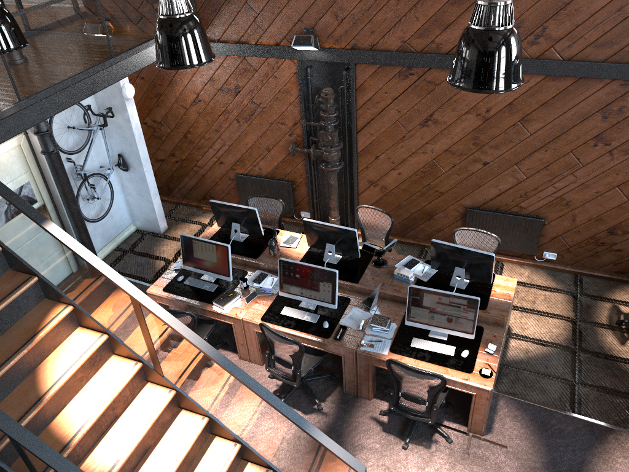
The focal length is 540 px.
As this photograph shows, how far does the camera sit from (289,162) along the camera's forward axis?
839 cm

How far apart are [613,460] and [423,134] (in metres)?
4.30

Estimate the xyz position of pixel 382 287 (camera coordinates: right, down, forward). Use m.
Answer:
(0.80, 0.61, 6.43)

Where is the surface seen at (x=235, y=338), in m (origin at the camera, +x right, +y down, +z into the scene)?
(-0.93, 1.21, 6.42)

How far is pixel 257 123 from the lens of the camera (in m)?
8.21

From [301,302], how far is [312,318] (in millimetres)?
325

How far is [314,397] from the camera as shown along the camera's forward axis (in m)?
6.00

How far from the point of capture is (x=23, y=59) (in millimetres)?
5208

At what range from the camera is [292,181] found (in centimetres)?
852

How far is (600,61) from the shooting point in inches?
237

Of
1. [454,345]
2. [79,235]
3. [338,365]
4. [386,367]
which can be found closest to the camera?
[386,367]

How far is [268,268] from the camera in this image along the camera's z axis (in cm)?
680

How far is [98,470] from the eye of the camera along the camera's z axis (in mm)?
3787

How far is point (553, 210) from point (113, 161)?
645 centimetres

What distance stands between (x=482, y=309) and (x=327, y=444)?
2.81 m

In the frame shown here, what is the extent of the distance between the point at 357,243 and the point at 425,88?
2.19m

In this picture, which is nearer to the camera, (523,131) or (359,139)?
(523,131)

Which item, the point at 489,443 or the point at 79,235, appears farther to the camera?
the point at 79,235

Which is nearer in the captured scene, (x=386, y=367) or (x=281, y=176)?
(x=386, y=367)

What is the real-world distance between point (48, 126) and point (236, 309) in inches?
130

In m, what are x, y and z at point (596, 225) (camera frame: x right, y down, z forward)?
(3.66, -0.14, 7.08)

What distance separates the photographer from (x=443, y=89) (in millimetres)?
6843

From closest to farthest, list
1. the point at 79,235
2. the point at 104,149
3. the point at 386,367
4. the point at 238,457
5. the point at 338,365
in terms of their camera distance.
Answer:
the point at 238,457
the point at 386,367
the point at 338,365
the point at 79,235
the point at 104,149
